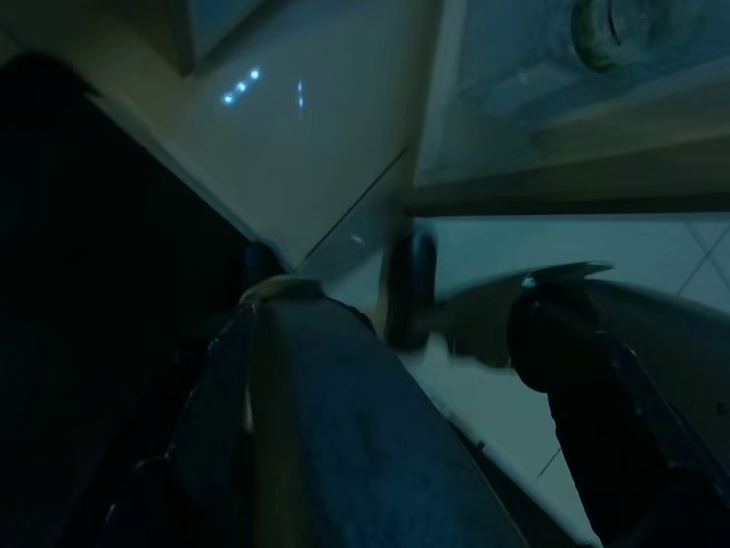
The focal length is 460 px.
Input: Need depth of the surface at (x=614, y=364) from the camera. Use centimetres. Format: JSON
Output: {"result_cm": 7.4}
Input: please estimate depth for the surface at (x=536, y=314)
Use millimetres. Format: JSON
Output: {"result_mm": 102}
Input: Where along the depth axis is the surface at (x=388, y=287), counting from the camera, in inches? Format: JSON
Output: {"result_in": 26.8}
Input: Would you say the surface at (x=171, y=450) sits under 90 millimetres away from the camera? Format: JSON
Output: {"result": true}
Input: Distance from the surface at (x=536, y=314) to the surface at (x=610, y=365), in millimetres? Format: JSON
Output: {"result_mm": 28}
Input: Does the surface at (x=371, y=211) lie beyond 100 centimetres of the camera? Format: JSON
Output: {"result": false}
